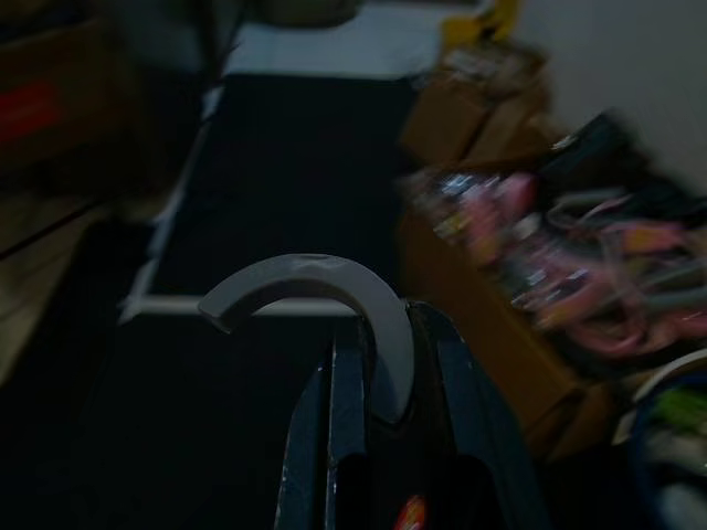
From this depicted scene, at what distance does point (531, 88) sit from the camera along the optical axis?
1220mm

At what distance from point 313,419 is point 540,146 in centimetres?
117.7

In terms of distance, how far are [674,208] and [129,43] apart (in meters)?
1.15

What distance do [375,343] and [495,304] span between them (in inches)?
25.36

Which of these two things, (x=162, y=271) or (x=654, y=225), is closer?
(x=654, y=225)

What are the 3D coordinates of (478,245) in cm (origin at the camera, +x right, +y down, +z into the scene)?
(20.6, -2.2, 74.1)

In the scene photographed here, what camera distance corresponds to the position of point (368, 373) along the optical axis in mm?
81

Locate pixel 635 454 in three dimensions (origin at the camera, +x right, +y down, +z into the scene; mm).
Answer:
(355, 246, 565)

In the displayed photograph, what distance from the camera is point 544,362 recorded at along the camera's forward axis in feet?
2.05

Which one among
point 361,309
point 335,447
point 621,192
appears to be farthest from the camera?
point 621,192

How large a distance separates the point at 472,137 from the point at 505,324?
0.68 m

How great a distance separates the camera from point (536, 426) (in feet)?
2.22

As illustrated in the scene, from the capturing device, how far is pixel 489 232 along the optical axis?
745mm

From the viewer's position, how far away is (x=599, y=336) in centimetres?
65.2

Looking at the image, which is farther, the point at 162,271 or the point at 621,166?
the point at 162,271

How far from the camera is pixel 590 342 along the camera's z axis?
645mm

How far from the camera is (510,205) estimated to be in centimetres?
80.7

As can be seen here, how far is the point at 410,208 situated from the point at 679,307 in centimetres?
45.1

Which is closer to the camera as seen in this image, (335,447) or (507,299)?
(335,447)

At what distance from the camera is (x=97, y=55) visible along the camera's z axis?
79.9 centimetres

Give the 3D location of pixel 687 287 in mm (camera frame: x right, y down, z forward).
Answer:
(474, 41, 638)

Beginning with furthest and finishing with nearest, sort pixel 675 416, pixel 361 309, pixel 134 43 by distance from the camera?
pixel 134 43 → pixel 675 416 → pixel 361 309

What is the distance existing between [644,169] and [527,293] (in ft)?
1.20
